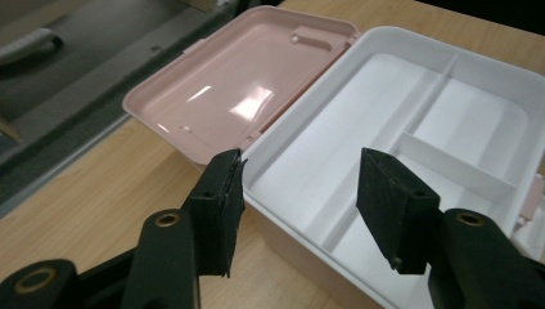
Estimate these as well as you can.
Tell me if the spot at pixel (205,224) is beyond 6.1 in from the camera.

No

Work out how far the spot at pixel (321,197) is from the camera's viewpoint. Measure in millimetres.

203

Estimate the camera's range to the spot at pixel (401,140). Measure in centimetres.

21.1

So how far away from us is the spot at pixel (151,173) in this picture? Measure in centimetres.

34.9

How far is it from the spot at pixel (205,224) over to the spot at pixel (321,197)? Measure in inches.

5.6

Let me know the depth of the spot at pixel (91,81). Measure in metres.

1.359

